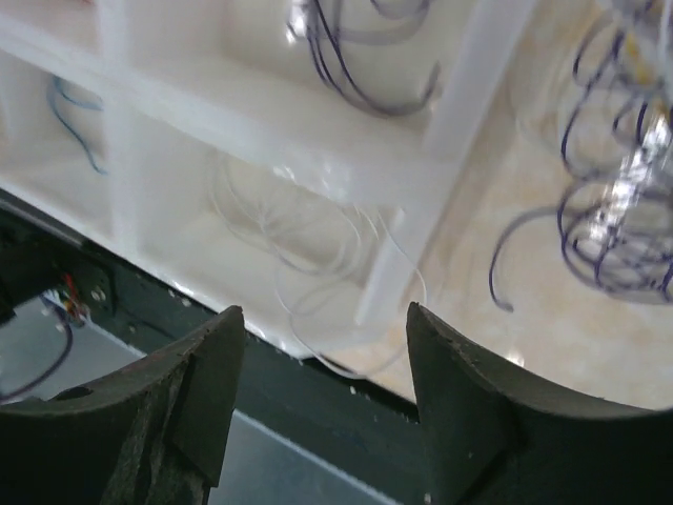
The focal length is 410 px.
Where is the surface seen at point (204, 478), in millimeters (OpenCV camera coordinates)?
(-32, 54, 100)

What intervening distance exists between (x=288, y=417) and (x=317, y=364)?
0.09 meters

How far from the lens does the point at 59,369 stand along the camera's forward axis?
569mm

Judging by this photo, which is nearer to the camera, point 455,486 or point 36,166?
point 455,486

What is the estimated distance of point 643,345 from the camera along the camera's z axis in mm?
239

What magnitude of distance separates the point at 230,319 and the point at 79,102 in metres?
0.32

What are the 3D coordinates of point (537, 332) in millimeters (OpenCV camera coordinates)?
(130, 50, 264)

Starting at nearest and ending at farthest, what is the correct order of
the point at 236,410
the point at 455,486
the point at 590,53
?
the point at 455,486 → the point at 590,53 → the point at 236,410

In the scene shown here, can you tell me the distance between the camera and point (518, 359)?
278 millimetres

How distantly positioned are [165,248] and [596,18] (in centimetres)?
27.1

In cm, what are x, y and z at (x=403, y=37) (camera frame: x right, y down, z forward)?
(3.5, -11.5, 21.5)

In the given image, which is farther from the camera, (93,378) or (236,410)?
(93,378)

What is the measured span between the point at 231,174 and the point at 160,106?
0.10 metres

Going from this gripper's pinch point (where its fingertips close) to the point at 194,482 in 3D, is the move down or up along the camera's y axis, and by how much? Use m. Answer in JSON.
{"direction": "down", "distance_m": 0.031}

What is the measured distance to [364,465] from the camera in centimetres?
39.7

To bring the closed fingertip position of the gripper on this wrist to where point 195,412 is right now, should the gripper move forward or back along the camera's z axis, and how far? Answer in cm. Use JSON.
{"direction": "back", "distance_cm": 5.7}

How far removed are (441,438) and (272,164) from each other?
14.0 cm

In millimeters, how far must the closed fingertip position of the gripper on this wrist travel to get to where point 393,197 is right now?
77

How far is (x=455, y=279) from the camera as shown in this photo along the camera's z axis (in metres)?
0.27

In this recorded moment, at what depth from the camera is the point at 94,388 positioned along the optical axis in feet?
0.25

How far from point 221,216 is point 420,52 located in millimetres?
186

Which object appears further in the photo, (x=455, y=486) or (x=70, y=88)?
(x=70, y=88)

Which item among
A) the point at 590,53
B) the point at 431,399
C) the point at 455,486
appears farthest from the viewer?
the point at 590,53

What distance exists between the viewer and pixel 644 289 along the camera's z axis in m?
0.23

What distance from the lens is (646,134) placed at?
0.634 ft

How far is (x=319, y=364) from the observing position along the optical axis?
14.50 inches

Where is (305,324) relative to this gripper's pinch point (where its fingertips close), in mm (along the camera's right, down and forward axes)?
(-15, 22, 103)
